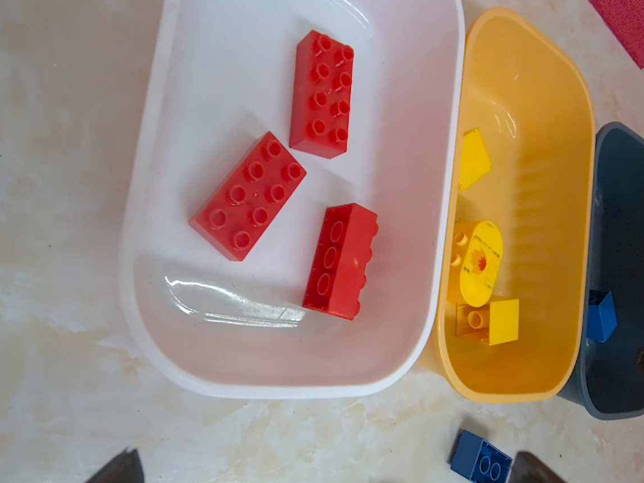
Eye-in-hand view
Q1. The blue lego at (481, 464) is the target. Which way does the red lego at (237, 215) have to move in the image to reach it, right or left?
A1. right

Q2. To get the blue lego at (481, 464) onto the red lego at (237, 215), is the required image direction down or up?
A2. up

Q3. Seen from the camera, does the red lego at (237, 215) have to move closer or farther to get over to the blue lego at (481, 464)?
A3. farther

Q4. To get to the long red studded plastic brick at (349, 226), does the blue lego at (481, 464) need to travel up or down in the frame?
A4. up

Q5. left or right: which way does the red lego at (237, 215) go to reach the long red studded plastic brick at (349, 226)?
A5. right

